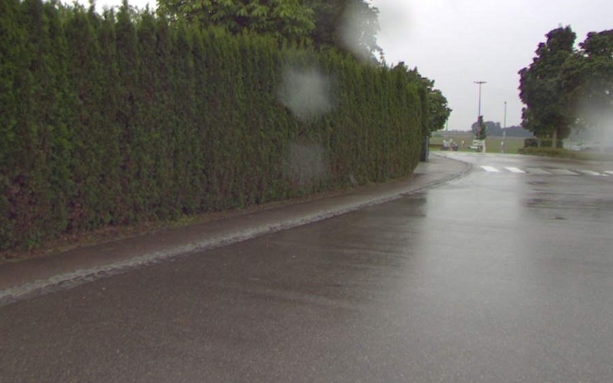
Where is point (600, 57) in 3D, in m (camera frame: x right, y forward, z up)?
(15.60, 39.95, 7.13)

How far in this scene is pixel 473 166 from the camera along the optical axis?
2450 centimetres

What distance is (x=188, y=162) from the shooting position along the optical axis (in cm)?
1010

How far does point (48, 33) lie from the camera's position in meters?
7.28

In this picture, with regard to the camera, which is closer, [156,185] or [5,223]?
[5,223]

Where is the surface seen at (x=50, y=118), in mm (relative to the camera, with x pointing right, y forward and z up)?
(-2909, 7373, 789)

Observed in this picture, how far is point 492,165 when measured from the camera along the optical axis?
83.0 ft

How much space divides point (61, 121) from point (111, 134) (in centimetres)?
92

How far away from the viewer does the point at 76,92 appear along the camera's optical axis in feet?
25.5

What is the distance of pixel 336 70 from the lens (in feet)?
50.0

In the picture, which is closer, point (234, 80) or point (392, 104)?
point (234, 80)

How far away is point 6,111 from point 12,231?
125cm

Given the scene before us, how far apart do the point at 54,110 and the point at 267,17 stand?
10.4 metres

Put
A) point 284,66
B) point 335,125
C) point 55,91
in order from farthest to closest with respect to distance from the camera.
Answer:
point 335,125, point 284,66, point 55,91

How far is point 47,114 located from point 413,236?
16.7 ft

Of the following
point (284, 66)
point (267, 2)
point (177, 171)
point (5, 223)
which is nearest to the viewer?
point (5, 223)

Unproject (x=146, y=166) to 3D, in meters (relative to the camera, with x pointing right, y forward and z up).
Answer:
(-2.18, 9.09, 0.32)

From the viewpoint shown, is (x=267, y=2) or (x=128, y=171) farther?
(x=267, y=2)

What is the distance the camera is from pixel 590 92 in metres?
40.0

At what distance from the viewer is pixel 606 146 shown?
134ft

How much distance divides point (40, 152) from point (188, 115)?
10.4 ft

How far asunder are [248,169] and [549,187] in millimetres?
9180

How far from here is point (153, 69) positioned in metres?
9.20
